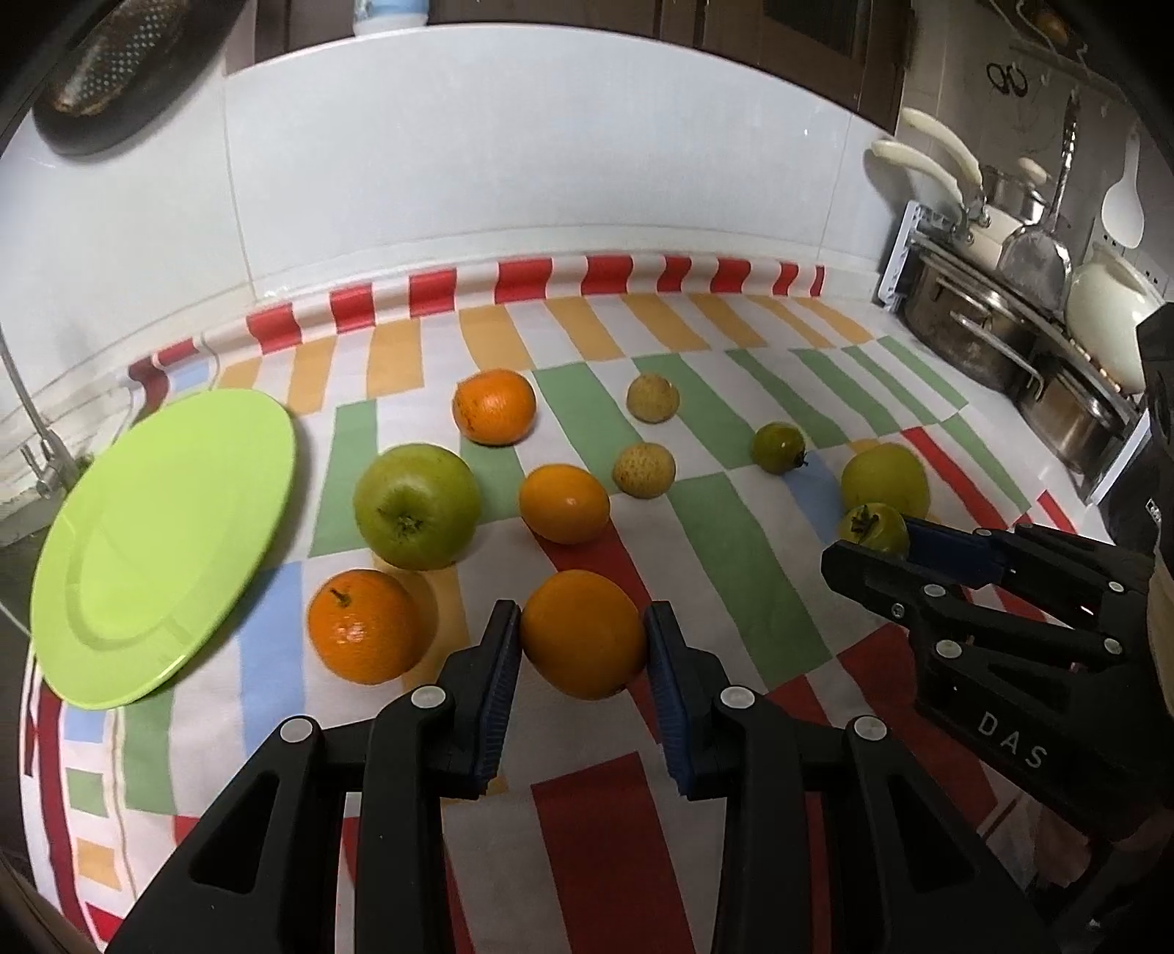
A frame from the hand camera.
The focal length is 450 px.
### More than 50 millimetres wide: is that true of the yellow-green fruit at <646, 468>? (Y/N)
N

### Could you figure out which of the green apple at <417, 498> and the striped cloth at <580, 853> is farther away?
the green apple

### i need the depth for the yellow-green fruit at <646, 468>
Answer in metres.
0.200 metres

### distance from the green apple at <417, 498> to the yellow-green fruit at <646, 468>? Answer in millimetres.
100 millimetres

